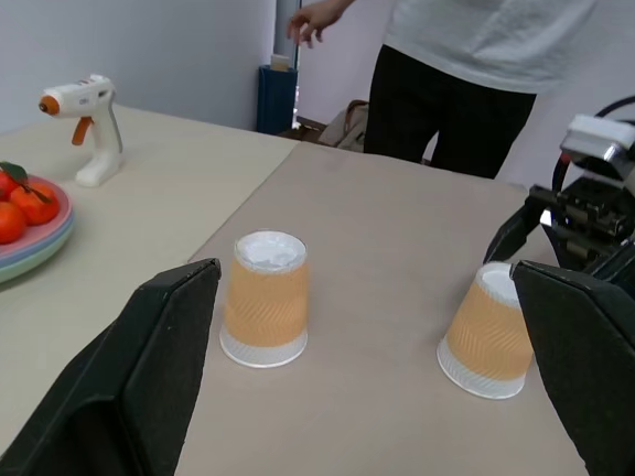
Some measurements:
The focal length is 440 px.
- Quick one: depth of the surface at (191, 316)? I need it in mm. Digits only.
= 83
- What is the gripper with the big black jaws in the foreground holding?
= Nothing, its jaws are open.
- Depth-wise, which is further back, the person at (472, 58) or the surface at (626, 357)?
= person at (472, 58)
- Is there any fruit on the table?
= Yes, on the left.
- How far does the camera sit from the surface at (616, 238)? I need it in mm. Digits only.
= 312
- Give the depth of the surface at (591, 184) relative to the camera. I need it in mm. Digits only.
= 328
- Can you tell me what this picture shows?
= Two upside-down paper cups with orange-tan sleeves sit on a table between black gripper jaws, with a glue gun and a plate of orange fruit to the left, another robot gripper to the right and a person standing behind.
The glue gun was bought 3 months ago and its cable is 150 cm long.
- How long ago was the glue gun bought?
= 3 months ago
